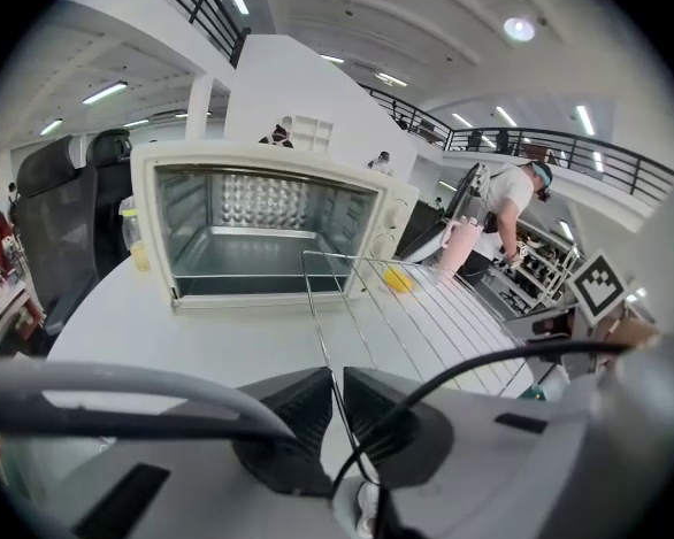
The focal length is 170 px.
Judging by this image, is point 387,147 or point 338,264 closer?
point 338,264

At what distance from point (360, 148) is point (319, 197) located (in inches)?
133.28

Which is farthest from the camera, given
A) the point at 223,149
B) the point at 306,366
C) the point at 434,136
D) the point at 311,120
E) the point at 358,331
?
the point at 434,136

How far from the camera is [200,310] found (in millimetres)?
239

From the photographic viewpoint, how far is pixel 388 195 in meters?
0.261

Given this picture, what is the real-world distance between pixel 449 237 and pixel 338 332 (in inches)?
21.10

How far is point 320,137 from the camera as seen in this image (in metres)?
2.800

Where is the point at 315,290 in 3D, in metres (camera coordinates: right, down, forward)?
(-0.044, 0.043, 0.353)

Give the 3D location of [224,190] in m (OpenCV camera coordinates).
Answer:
(-0.278, -0.202, 0.369)

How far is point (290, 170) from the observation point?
0.658 feet

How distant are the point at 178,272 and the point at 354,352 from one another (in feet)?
1.076

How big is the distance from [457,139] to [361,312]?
6215 millimetres

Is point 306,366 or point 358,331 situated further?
point 358,331

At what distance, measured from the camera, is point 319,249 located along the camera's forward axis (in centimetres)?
42.6

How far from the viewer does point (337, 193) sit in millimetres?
397

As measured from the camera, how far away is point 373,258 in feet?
1.067

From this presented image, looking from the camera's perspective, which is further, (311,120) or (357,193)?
(311,120)

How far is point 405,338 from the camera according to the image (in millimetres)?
342

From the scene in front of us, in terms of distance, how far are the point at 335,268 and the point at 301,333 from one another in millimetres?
155

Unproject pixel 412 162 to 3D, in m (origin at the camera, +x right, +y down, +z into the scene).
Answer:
(1.660, -2.385, 3.362)

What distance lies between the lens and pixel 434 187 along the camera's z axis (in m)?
4.634

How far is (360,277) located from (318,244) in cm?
16.1

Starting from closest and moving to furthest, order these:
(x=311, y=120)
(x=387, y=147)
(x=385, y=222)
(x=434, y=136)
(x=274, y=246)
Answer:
(x=385, y=222) → (x=274, y=246) → (x=311, y=120) → (x=387, y=147) → (x=434, y=136)
